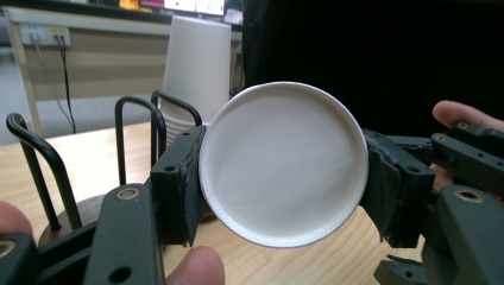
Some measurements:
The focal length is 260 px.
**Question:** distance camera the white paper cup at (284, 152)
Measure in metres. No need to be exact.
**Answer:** Approx. 0.10 m

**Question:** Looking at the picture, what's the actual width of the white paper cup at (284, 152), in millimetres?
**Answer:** Approx. 59 mm

